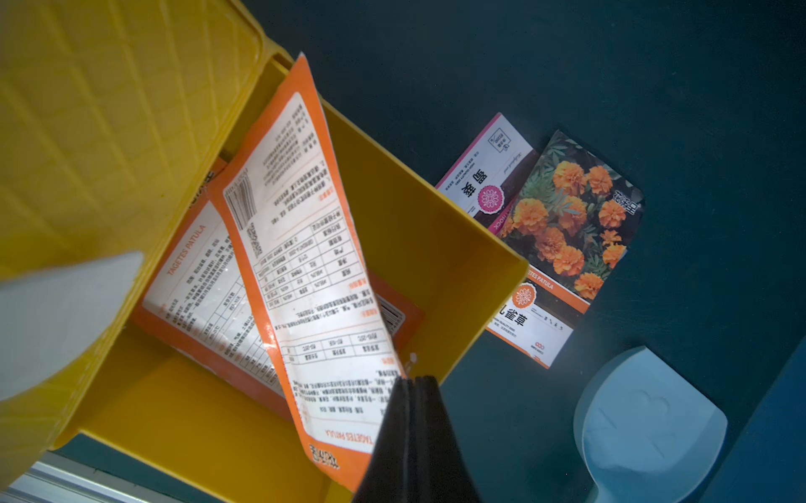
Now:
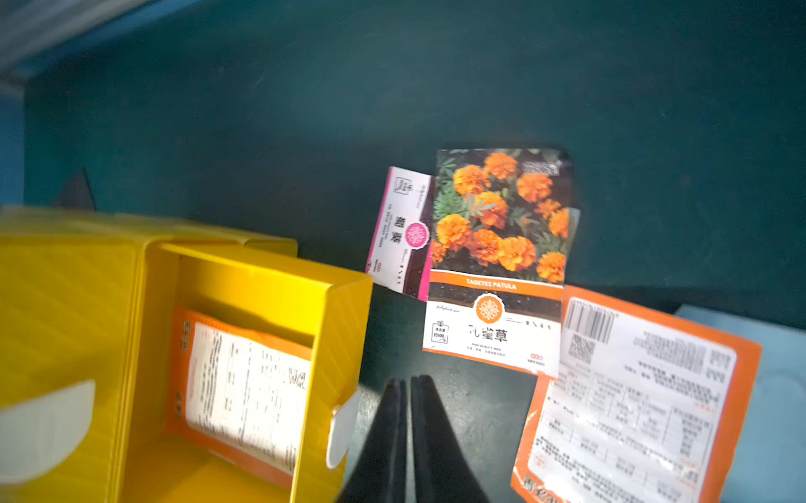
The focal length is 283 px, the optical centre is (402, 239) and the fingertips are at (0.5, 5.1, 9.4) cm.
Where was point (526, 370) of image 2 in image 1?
[526, 352]
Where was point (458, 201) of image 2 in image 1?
[549, 191]
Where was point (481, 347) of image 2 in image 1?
[500, 323]
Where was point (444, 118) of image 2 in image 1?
[575, 101]
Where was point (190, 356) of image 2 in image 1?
[195, 218]
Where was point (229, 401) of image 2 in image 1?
[236, 297]
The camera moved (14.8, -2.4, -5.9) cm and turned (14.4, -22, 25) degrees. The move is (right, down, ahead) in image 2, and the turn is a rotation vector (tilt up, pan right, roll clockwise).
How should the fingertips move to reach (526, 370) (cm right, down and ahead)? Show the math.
Match in image 1: (526, 352)
Lens distortion: small
Corrected for the turn = (526, 352) rotated by (-14.4, 22, -25) degrees = (811, 374)
Shift in x = 811 - 526 = 285 px
Pixels from centre = 811 - 402 = 409 px
Depth = (focal length × move right - pixels from centre × move ahead) / shift = (283 × 14.8 - 409 × (-5.9)) / 285 = (4188.4 - (-2413.1)) / 285 = 6601.5 / 285 = 23.2 cm
Right of the camera ≈ 10.2 cm
Down from the camera ≈ 10.1 cm
From the fingertips = (right, down, depth) - fingertips = (10.2, 10.1, 23.2) - (0.5, 5.1, 9.4) = (9.7, 5.0, 13.8) cm
Between the fingers? no
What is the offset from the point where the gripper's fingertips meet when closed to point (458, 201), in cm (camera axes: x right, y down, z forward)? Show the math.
Match in image 1: (549, 191)
Lens distortion: small
Corrected for the turn = (549, 191) rotated by (-14.4, 22, -25) degrees = (682, 157)
Shift in x = 682 - 458 = 224 px
Pixels from centre = 682 - 402 = 280 px
Depth = (focal length × move right - pixels from centre × move ahead) / shift = (283 × 14.8 - 280 × (-5.9)) / 224 = (4188.4 - (-1652)) / 224 = 5840.4 / 224 = 26.1 cm
Right of the camera ≈ 5.1 cm
Down from the camera ≈ -3.2 cm
From the fingertips = (right, down, depth) - fingertips = (5.1, -3.2, 26.1) - (0.5, 5.1, 9.4) = (4.6, -8.3, 16.7) cm
Between the fingers? no
